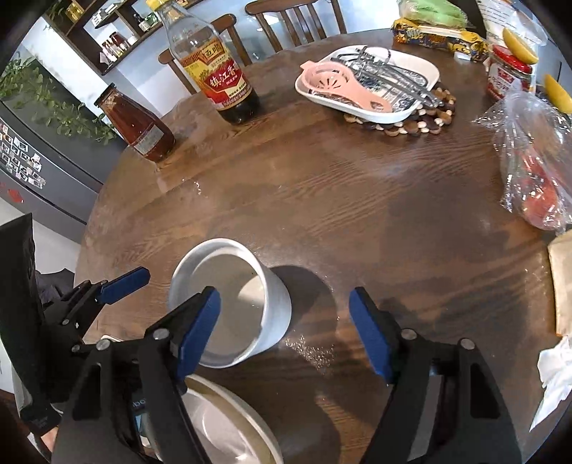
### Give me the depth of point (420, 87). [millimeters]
149 millimeters

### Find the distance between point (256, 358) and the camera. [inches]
6.4 inches

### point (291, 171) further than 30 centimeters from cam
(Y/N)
N

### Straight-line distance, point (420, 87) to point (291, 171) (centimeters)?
16.4 centimeters

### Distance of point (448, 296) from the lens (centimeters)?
12.9 centimeters

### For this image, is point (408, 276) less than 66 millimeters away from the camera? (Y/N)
N

